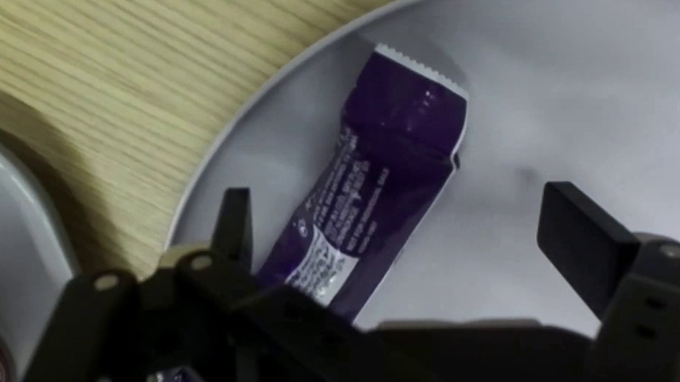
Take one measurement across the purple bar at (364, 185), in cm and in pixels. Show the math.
Physical span ≈ 3.3 cm
Edge pixels: (327, 166), (423, 215)
Apparent span = √((423 − 327)² + (215 − 166)²) = 108 px
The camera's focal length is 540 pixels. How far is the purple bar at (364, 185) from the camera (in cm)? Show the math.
Distance from the camera = focal length × physical span ÷ apparent span = 540 × 3.3 ÷ 108 = 16.5 cm
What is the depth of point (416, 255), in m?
0.188
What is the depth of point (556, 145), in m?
0.171
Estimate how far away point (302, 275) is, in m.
0.168
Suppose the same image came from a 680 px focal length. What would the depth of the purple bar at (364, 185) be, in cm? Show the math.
Distance from the camera = focal length × physical span ÷ apparent span = 680 × 3.3 ÷ 108 = 20.8 cm
